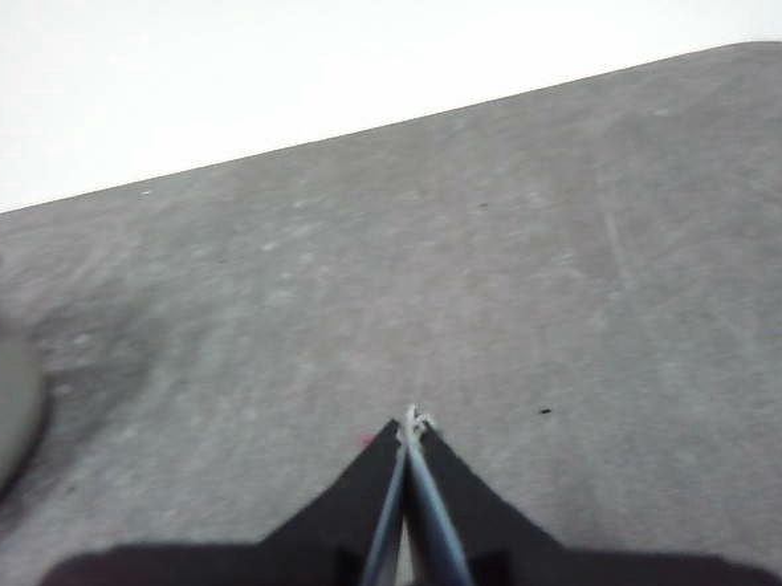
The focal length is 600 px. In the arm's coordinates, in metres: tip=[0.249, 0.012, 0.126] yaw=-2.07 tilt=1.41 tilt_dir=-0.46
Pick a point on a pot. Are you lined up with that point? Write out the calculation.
Pot: pixel (3, 399)
Where the gripper would land if lowered straight down: below the picture
Offset right in the picture ≈ -0.228 m
Offset up in the picture ≈ 0.140 m
Picture right, in the arm's axes = (cos(yaw), sin(yaw)) = (cos(-2.07), sin(-2.07)) = (-0.479, -0.878)
Picture up, in the arm's axes = (-sin(yaw), cos(yaw)) = (0.878, -0.479)
Move = offset right × picture right + offset up × picture up = -0.228 × (-0.479, -0.878) + 0.140 × (0.878, -0.479) = (0.232, 0.133) m
Goal = tip + move = (0.249, 0.012) + (0.232, 0.133) = (0.481, 0.145) m
Distance to move = √(0.232² + 0.133²) = 0.267 m
Lined up (within 0.02 m)? 0.267 ≥ 0.02, so no
